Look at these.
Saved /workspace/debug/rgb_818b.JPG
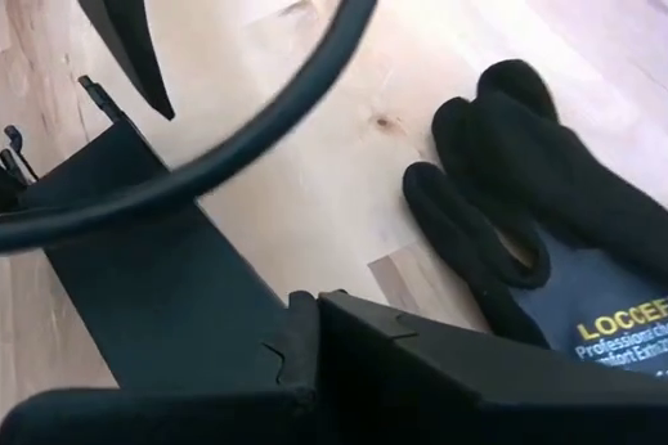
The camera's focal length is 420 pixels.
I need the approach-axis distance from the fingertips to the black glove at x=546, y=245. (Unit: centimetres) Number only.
4.1

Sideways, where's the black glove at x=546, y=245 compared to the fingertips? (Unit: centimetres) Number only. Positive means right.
8.5

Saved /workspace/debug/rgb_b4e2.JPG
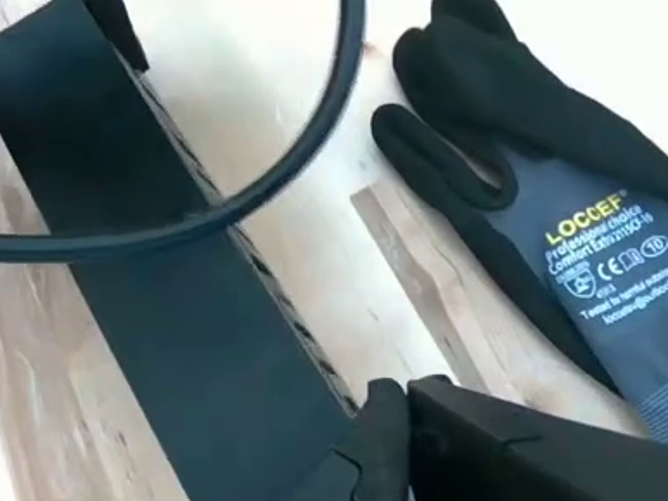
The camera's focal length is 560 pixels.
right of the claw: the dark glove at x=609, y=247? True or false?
True

